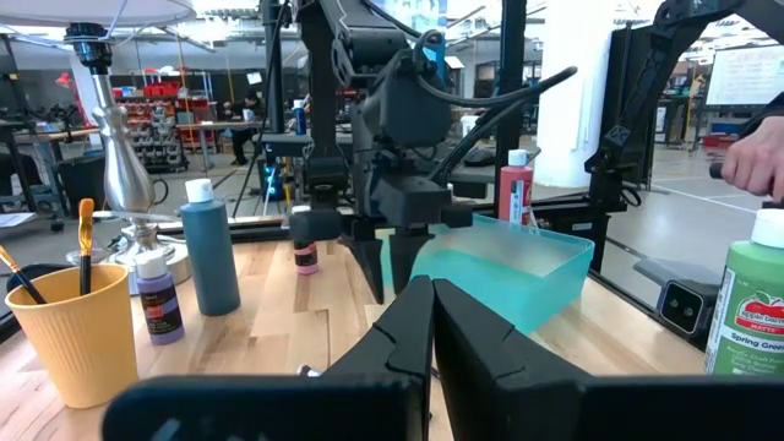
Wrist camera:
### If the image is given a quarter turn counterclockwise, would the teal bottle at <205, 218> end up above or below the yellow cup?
above

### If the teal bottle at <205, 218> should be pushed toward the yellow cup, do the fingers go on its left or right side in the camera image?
right

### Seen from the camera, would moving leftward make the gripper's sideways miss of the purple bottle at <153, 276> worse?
no

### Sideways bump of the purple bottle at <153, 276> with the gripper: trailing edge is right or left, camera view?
right

